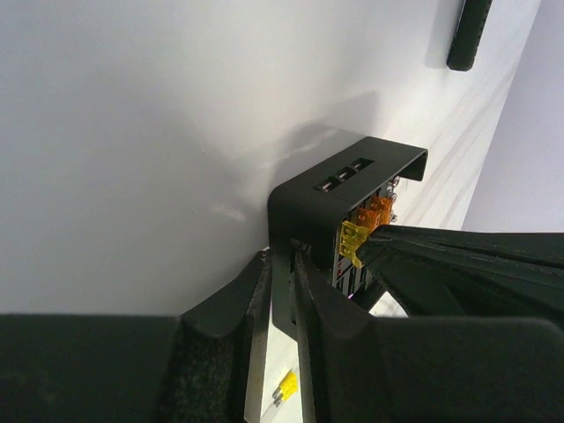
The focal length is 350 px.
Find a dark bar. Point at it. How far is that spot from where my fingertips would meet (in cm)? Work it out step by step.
Where the fingertips would meet: at (267, 254), depth ≈ 15.0 cm
Dark bar: at (467, 35), depth ≈ 23.8 cm
Forward = object depth - fingertip depth = 23.8 - 15.0 = 8.8 cm
Right of the fingertips ≈ 13.5 cm
Down from the fingertips ≈ -14.1 cm
Straight-line distance = √(forward² + right² + down²) = √(8.8² + 13.5² + (-14.1)²) = 21.4 cm
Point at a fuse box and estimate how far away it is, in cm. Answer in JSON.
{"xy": [353, 176], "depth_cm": 14.5}
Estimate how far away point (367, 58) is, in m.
0.163
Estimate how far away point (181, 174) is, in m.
0.105
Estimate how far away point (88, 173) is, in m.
0.083
